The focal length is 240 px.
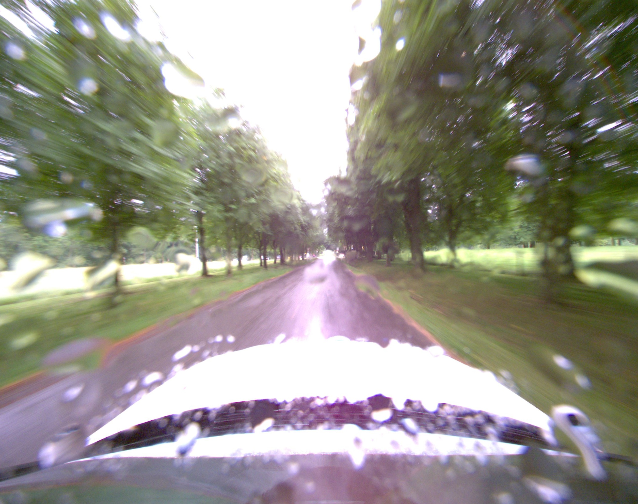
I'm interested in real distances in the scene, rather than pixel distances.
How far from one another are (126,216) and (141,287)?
187 inches

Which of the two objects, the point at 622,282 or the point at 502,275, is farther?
the point at 502,275

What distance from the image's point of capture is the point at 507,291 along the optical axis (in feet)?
28.3

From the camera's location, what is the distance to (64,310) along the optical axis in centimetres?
908

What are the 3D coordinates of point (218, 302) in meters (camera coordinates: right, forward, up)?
(-3.70, 8.40, -1.79)

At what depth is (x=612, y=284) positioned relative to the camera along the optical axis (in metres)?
9.48

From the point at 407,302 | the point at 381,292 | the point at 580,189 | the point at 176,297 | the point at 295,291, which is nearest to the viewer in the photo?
the point at 407,302

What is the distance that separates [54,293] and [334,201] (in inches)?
757

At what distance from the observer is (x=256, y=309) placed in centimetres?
666

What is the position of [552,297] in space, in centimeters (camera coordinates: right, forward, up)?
(632, 658, -128)

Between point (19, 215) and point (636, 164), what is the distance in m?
26.2

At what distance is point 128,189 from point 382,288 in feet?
34.6

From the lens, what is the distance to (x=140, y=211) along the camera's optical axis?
50.8ft

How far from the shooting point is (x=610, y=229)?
12012 millimetres

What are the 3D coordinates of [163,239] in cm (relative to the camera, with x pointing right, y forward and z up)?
(-1498, 2233, 106)

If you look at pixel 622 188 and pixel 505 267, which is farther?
pixel 505 267

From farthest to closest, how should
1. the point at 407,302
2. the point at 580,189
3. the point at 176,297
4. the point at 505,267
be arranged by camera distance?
the point at 505,267 > the point at 580,189 > the point at 176,297 > the point at 407,302

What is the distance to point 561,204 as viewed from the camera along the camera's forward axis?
1076 centimetres

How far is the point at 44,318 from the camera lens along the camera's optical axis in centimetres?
763

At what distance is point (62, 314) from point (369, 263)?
2790cm

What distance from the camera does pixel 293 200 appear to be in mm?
23383

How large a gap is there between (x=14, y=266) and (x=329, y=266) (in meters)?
112
